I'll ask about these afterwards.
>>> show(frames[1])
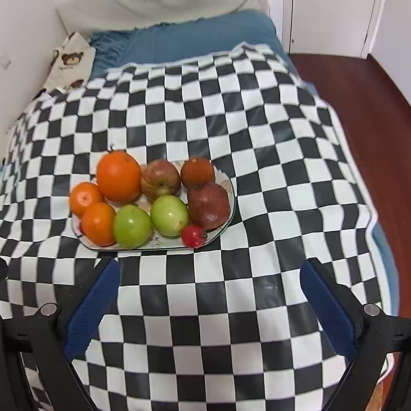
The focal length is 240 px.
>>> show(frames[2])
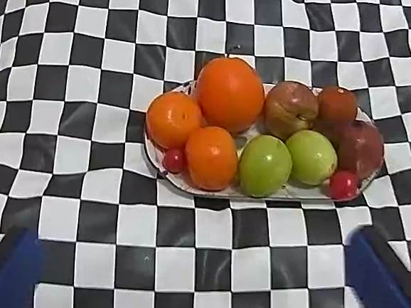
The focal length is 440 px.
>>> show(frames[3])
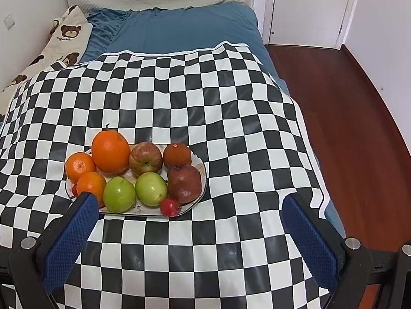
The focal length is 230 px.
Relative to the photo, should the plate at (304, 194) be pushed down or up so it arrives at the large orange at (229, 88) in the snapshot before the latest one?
up
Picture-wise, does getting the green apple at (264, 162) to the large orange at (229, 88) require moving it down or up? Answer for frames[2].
up
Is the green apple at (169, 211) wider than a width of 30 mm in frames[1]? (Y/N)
Y
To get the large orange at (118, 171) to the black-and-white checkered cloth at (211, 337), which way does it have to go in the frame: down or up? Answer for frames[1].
down
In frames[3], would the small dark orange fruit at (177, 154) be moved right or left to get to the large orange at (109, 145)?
left
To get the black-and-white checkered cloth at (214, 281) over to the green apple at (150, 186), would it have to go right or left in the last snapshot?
left
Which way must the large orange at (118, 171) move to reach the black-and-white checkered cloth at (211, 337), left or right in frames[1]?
right
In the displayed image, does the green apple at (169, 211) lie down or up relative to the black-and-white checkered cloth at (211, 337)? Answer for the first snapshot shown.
up
